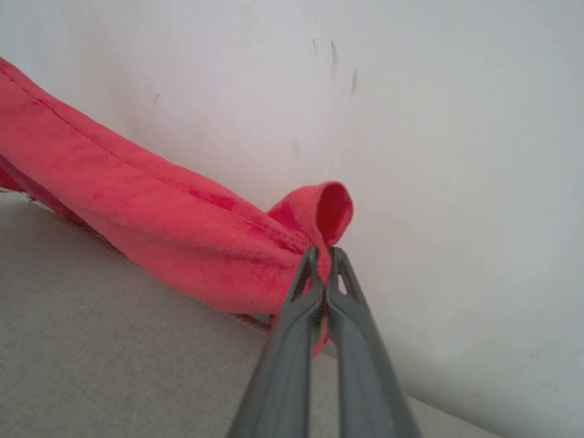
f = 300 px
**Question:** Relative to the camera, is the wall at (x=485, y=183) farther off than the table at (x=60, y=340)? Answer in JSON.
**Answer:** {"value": false}

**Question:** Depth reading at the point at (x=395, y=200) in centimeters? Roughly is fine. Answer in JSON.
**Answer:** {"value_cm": 24}

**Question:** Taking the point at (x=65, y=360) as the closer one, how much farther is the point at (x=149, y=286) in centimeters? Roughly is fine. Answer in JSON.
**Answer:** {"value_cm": 7}

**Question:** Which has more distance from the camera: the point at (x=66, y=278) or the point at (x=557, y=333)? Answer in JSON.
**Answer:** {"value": "point at (x=66, y=278)"}

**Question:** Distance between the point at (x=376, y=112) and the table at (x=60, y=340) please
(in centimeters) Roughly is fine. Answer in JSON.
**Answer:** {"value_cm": 29}

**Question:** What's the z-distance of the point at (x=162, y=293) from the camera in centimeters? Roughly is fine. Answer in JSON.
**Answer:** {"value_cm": 30}

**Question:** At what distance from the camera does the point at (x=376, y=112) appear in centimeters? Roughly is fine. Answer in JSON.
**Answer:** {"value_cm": 21}

